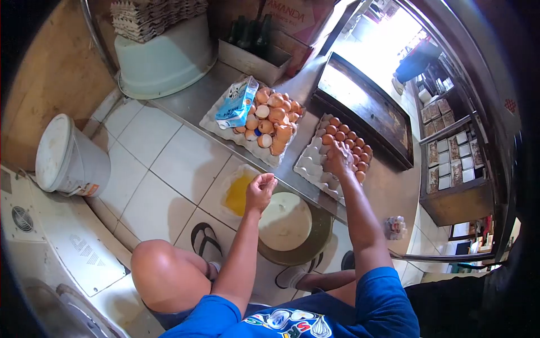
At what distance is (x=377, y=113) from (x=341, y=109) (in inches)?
12.81

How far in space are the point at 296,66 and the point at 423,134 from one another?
1.876 meters

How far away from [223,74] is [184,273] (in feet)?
2.670

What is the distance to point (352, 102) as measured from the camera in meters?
0.755

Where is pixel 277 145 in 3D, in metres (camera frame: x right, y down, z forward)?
(0.046, -0.086, 0.540)

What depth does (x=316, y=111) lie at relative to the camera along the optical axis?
0.738 m

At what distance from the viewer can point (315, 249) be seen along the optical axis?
24.59 inches

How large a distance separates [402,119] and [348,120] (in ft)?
1.974

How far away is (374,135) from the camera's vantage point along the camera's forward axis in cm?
70.6

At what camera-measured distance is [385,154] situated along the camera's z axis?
0.722m

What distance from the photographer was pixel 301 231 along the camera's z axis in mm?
734

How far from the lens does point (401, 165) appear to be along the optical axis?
0.718 metres

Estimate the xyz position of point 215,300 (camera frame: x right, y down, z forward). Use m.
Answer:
(-0.095, 0.256, 0.267)

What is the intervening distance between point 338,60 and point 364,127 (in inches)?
19.62

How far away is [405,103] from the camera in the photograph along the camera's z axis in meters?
1.422

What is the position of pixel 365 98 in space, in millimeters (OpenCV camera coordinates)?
(588, -428, 797)

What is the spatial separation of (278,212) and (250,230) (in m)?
0.359

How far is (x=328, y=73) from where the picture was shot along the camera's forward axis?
766 millimetres
